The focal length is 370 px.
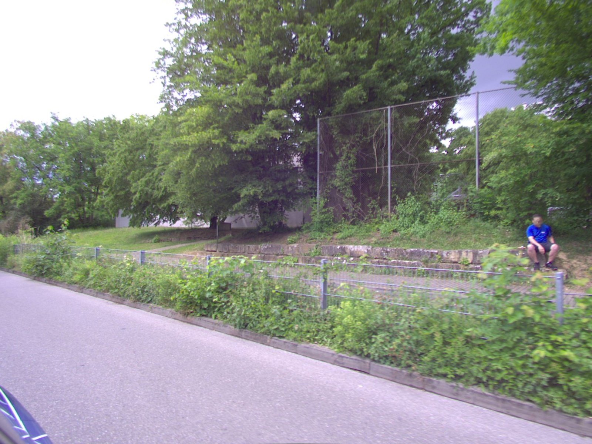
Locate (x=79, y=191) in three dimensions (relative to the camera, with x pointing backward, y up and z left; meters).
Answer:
(-44.62, 3.50, 25.83)

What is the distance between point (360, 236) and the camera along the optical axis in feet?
42.1

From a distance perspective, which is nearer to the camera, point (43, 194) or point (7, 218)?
point (43, 194)

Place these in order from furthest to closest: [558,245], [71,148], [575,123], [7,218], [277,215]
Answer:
[7,218], [71,148], [277,215], [575,123], [558,245]

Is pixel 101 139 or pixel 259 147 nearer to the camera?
pixel 259 147

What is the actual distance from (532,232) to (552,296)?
2.04m

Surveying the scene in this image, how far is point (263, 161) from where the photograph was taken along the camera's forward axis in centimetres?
1616

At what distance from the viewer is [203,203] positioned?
1553 centimetres

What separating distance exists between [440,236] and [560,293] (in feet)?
13.1

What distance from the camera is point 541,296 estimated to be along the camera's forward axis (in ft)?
23.3

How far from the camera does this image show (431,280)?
9.54m

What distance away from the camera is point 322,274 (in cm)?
1109

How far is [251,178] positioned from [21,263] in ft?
28.8

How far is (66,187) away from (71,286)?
39.2 metres

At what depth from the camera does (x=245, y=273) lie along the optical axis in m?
11.8

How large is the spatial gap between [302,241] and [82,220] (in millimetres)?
46156

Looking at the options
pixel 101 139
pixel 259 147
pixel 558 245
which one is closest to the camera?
pixel 558 245

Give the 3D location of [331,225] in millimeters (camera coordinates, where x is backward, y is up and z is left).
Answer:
(-13956, -125, -1350)

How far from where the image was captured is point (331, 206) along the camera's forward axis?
45.8 feet

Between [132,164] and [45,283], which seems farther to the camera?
[132,164]

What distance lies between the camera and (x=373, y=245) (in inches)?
456

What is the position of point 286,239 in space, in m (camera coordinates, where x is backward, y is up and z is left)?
(-15.16, -0.69, 0.40)

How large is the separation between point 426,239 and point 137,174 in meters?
21.9
